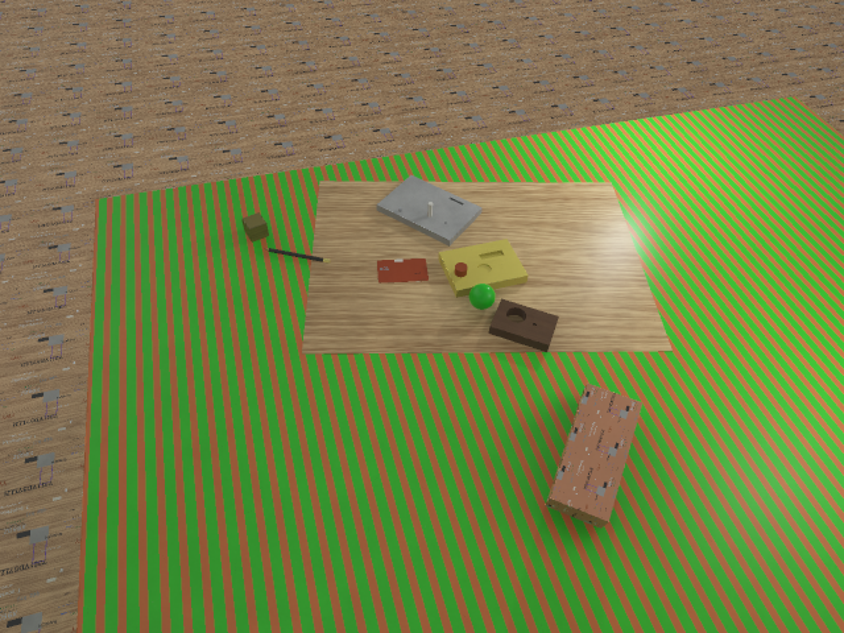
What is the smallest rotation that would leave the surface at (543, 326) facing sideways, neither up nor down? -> 90 degrees
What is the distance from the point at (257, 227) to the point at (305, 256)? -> 0.100 m
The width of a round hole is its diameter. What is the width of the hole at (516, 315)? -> 0.032 m
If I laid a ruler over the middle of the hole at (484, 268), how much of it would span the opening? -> 0.024 m
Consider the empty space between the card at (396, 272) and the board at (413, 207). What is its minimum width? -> 0.052 m
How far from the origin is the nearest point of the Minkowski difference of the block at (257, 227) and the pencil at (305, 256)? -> 0.029 m
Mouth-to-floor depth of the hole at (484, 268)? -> 0.003 m
